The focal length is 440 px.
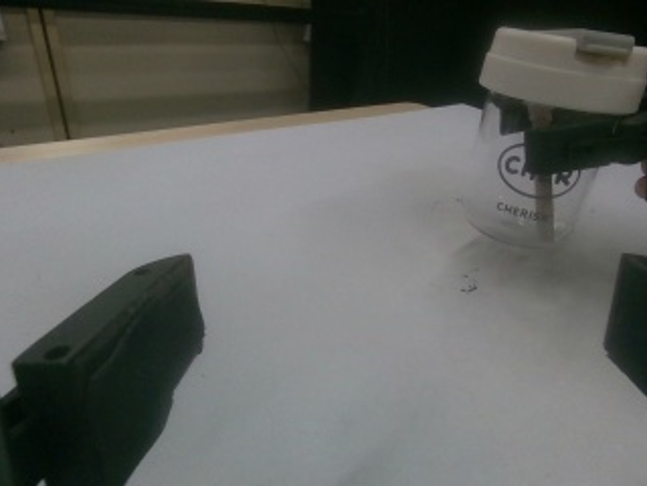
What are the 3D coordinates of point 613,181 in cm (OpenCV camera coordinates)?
(31.6, -6.7, 45.2)

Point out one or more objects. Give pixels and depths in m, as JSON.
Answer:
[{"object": "small jar", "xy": [536, 187], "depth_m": 0.232}]

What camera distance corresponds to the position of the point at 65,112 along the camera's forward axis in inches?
54.92

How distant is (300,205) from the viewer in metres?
0.340

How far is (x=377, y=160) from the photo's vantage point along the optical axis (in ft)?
1.428

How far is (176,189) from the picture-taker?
34.6 cm

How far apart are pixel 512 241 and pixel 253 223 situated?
171 mm

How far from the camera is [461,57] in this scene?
3.317 ft

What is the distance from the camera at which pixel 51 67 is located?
4.234 ft

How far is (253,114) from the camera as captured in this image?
186.9 cm

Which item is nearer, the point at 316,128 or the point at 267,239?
the point at 267,239

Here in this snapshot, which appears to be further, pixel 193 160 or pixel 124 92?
pixel 124 92

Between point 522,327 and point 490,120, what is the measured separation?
0.383 feet

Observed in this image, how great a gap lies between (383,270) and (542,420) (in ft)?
0.403

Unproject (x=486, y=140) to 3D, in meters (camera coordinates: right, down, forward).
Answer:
(0.094, -0.059, 0.246)

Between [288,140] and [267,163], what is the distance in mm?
63

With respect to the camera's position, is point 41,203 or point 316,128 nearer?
point 41,203

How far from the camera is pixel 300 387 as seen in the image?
7.56 inches
